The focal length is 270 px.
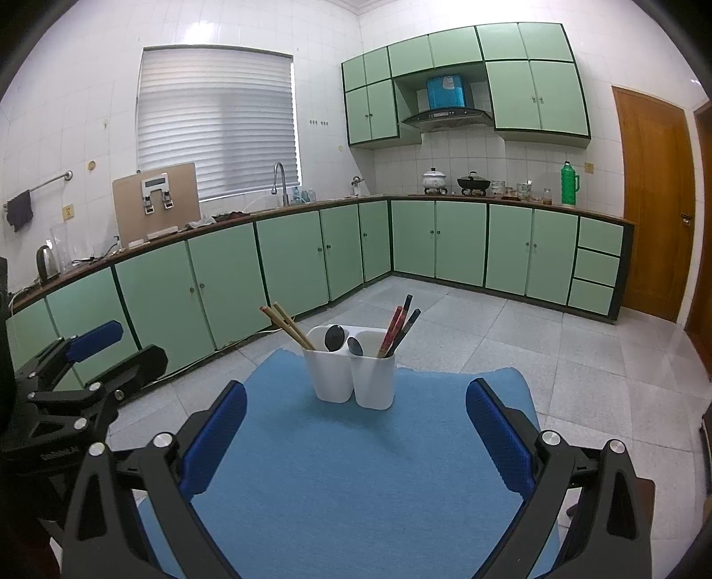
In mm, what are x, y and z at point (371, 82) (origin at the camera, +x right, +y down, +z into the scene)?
(157, -2179, 2050)

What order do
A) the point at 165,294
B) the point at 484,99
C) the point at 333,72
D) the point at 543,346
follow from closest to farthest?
the point at 165,294 → the point at 543,346 → the point at 484,99 → the point at 333,72

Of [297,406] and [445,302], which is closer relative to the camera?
[297,406]

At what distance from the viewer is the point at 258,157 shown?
1.90m

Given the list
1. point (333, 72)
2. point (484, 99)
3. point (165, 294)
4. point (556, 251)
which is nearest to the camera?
point (165, 294)

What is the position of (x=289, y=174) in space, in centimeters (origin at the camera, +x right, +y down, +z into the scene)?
(-58.5, -113.0, 216.6)

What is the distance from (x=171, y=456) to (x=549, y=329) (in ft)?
6.46

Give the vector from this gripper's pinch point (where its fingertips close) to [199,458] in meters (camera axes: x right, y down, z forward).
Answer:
(-0.052, 0.014, -0.061)

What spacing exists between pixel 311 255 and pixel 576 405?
5.953 feet

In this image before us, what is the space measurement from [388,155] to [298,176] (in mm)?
1168

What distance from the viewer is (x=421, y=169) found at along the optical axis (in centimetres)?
258.5

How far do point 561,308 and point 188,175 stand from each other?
2723 mm

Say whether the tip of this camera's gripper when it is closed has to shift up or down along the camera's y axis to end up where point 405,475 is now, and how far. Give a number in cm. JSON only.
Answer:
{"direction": "down", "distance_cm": 20.1}

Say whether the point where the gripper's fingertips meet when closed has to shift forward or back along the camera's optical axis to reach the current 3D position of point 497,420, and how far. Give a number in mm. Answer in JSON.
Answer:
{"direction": "back", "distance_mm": 46}

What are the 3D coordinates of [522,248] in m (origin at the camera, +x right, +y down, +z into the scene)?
(1.246, -0.409, 1.745)

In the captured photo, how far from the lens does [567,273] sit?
60.82 inches

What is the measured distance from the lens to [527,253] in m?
1.73

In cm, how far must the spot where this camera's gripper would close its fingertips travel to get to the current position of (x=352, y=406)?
35.8

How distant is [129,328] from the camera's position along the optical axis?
3.404 feet

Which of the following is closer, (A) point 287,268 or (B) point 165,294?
(B) point 165,294

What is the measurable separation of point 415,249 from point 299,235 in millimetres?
1145

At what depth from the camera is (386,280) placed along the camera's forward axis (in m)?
2.59

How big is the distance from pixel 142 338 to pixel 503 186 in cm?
261.5

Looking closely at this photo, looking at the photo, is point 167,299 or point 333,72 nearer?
point 167,299

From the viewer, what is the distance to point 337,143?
2.45 m

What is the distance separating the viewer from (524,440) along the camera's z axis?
68 millimetres

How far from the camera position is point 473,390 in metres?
0.10
